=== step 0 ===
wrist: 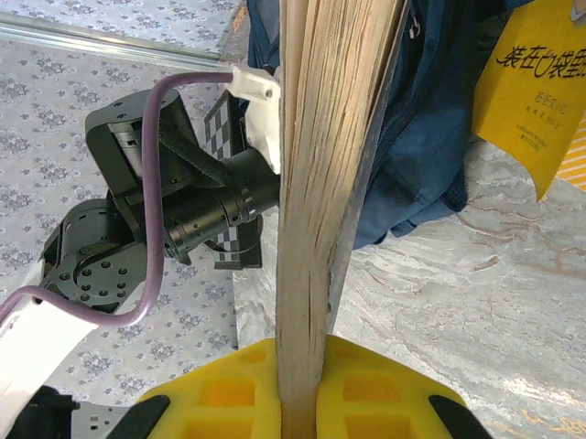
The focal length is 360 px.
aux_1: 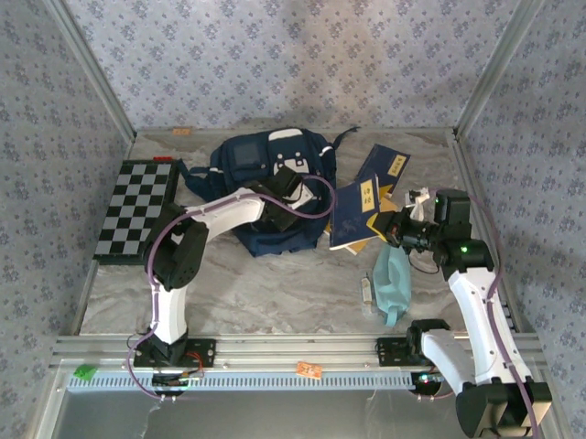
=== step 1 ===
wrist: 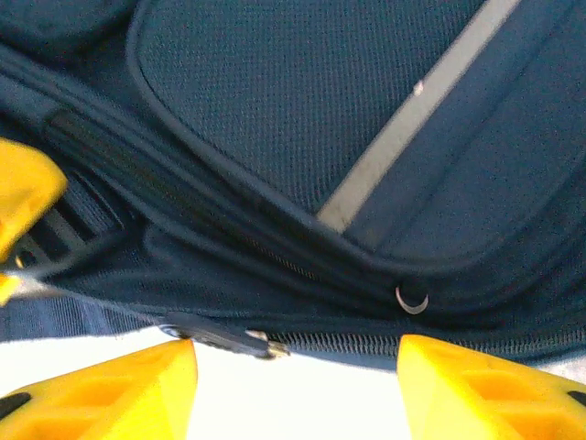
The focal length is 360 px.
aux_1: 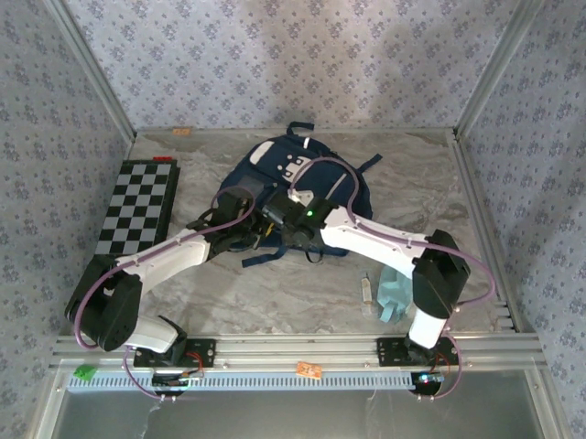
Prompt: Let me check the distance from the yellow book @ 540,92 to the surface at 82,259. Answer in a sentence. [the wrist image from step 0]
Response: I'd say 33.0 cm.

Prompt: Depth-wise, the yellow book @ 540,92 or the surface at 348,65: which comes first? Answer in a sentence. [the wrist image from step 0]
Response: The surface at 348,65 is closer to the camera.

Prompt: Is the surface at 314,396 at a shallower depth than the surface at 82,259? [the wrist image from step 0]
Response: Yes

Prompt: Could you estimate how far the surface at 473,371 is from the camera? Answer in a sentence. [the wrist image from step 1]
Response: It's about 7.1 cm away.

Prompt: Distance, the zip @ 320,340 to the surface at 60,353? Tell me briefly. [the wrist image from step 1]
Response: Estimated: 17.7 cm.

